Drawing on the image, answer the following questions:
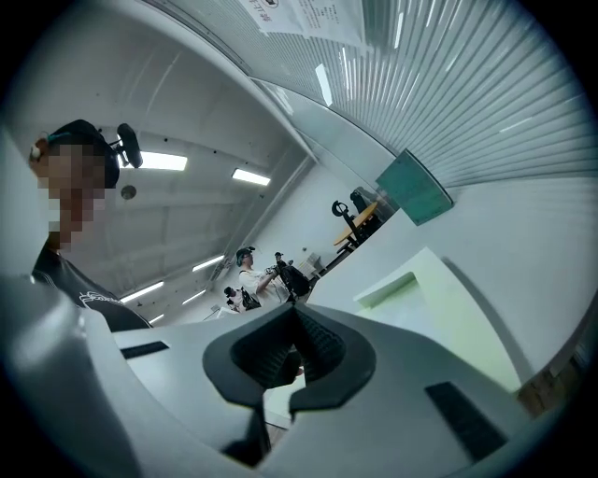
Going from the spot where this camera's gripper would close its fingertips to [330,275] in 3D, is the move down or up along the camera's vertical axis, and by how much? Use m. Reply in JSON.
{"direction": "down", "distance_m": 0.246}

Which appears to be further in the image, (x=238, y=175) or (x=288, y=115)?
(x=238, y=175)

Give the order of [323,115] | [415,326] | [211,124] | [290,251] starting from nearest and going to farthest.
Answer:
[415,326]
[323,115]
[211,124]
[290,251]

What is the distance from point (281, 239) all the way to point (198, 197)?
3033mm

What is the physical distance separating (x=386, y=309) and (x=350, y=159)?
1551 millimetres

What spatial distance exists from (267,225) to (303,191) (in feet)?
5.99

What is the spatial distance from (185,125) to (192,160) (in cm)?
78.2

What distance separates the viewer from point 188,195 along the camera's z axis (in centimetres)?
282.1

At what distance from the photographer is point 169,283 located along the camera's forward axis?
404.9cm

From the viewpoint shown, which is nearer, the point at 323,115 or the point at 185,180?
the point at 323,115

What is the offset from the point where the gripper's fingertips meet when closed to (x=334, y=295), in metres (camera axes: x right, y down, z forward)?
(0.192, 0.249, 0.568)

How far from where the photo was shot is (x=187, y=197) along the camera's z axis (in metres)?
2.84

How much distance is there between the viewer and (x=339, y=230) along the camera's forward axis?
4.36 m

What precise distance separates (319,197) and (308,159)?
1233 millimetres

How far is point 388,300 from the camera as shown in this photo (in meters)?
0.31

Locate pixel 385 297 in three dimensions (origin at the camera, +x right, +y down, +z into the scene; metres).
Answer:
(0.237, 0.165, 0.327)

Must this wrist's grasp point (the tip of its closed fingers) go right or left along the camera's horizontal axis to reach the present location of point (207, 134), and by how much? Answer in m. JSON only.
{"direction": "left", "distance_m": 1.710}

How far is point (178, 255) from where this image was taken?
3856 mm

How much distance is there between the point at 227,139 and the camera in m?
2.49

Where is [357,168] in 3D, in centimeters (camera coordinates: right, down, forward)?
(70.7, -80.0, 150.1)

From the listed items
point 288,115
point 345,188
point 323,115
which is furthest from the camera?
point 345,188

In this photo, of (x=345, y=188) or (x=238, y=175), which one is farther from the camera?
(x=345, y=188)

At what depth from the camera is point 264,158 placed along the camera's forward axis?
3770 millimetres

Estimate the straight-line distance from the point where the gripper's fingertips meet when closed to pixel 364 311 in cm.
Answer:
37.5

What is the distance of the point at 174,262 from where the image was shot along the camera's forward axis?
388.4 centimetres

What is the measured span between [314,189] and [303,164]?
0.86 metres

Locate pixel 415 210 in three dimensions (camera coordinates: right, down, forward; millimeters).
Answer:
(445, -97, 439)
